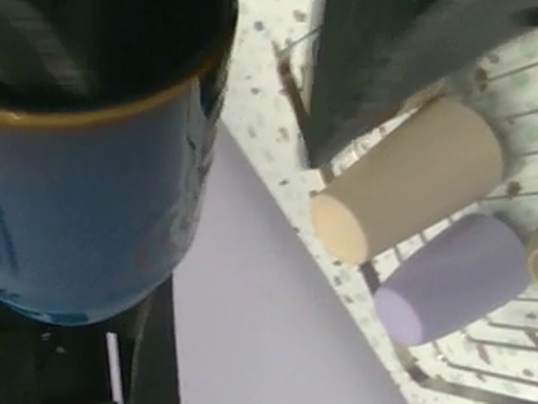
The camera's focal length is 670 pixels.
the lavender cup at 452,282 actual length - 12.1 cm.
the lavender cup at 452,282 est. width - 6.8 cm.
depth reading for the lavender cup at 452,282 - 50.2 cm.
